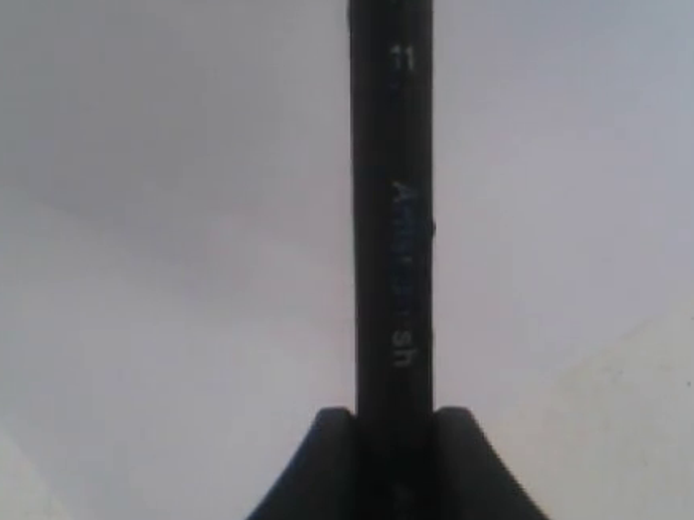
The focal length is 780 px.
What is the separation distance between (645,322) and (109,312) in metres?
0.117

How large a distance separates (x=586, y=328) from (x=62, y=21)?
0.123 m

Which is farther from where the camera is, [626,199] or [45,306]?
[626,199]

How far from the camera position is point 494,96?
16.0 centimetres

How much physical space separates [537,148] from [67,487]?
115 millimetres

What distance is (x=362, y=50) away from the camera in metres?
0.093

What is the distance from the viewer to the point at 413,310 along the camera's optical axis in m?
0.100

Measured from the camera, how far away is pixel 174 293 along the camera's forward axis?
15.0 cm

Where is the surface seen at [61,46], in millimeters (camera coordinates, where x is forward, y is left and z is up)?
(139, 49, 37)

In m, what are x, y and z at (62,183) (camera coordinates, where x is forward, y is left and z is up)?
(0.142, 0.050, 0.014)

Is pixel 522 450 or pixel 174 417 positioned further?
pixel 522 450

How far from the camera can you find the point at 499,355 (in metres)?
0.171

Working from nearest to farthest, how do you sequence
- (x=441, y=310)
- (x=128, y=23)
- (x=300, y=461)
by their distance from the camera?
(x=300, y=461), (x=128, y=23), (x=441, y=310)

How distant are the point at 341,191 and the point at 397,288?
5.9cm

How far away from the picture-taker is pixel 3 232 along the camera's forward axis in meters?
0.141

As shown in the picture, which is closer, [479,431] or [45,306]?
[479,431]

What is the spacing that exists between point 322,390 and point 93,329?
4.6cm

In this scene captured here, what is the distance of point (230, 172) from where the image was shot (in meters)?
0.149

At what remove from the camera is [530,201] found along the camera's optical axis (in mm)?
166

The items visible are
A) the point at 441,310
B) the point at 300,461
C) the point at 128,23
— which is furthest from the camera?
the point at 441,310

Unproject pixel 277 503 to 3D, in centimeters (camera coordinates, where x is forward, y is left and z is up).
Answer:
(9.0, 0.8, -2.8)

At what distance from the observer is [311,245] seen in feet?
0.510

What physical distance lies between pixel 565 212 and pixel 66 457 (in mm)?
112
